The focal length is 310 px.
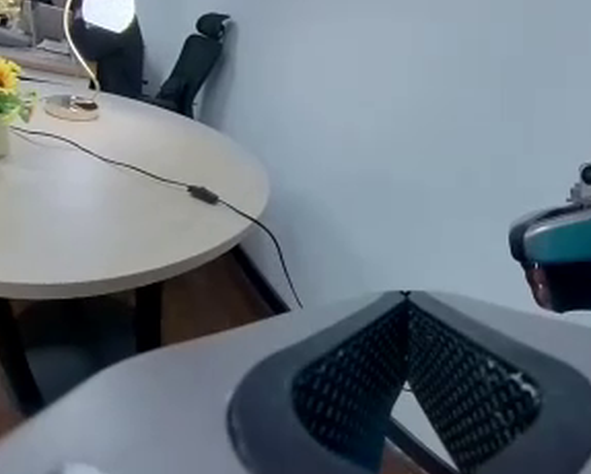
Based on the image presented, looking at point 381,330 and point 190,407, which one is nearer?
point 190,407

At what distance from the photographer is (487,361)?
0.217ft

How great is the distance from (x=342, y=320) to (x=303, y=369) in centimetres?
2.4

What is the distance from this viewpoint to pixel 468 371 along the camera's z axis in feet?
0.245

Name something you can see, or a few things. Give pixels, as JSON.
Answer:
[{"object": "lamp", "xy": [108, 7]}]

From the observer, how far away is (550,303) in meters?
0.172

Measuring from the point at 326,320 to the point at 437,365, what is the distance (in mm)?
37

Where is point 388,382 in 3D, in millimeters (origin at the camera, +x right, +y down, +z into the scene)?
(29, 52, 106)

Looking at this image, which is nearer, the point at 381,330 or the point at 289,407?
the point at 289,407

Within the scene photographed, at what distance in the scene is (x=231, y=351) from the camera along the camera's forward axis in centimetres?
8.5

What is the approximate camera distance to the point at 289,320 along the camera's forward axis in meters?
0.098

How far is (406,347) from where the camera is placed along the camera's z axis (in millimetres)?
107

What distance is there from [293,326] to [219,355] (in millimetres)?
22

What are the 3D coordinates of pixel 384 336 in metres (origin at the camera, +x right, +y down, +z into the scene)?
(0.026, 0.032, 0.096)

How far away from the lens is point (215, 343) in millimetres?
89

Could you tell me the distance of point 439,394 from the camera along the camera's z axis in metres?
0.093
